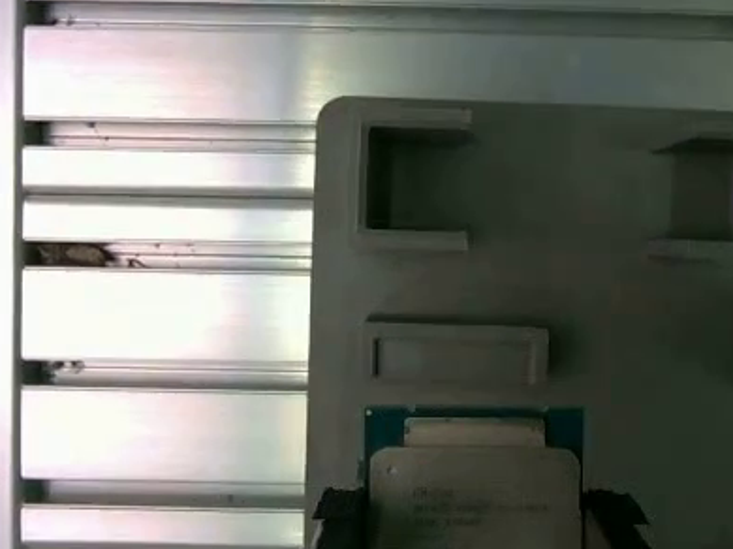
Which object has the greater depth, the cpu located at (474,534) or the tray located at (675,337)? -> tray
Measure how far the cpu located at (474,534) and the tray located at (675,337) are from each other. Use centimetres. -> 12.3
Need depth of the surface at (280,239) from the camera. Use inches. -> 9.8
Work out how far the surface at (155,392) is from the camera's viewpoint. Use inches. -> 10.0
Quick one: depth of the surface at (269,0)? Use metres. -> 0.241
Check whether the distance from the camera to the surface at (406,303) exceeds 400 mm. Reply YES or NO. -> NO
